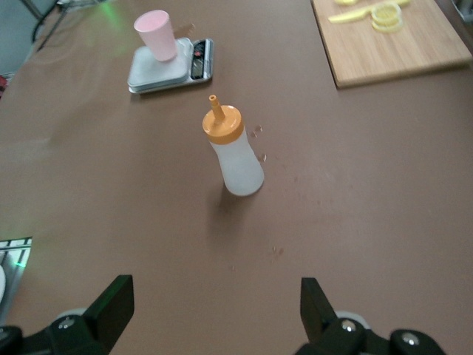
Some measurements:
Which side of the photo is the cup on, left or right? -> left
Suppose the bottle @ column 222, row 123 and the cup were shifted, keeping their distances from the camera, so it looked straight through both. Which would be at the back, the bottle @ column 222, row 123 or the cup? -> the cup
With y measured upward from the image's bottom edge, which of the bottle @ column 222, row 123 or the cup comes first when sorting by y ascending? -> the bottle
Suppose a leash fixed at the camera lets a toy go as far as the bottle @ column 222, row 123 at most. Could the toy get to the cup? -> no
